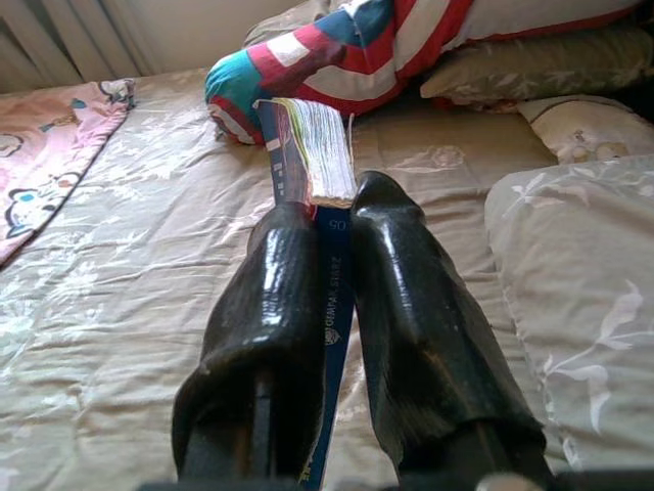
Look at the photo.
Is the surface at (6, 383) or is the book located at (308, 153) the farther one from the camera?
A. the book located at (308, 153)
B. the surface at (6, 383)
B. the surface at (6, 383)
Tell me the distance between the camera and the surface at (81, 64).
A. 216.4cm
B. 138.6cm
B. 138.6cm
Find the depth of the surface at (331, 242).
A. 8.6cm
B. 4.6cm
A. 8.6cm
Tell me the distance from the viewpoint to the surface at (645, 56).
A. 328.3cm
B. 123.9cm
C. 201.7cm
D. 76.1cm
D. 76.1cm
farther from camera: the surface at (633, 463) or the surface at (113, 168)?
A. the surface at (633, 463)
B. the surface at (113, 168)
B. the surface at (113, 168)
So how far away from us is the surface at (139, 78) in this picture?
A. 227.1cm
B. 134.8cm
B. 134.8cm
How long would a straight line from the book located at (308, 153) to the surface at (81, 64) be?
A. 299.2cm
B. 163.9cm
B. 163.9cm
